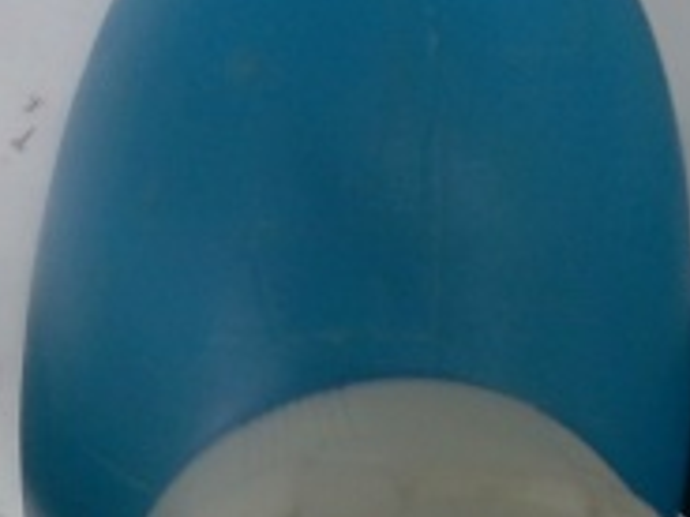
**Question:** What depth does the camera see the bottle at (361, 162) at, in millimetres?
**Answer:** 73 millimetres

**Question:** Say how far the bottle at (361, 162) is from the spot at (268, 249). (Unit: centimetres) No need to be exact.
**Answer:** 1 centimetre

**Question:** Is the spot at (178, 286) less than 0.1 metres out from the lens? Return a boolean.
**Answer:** True

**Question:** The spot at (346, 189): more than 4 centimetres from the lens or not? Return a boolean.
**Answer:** True

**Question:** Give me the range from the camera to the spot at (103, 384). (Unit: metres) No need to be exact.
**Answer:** 0.07 metres

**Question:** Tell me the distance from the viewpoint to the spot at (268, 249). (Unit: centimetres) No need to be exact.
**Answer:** 7 centimetres

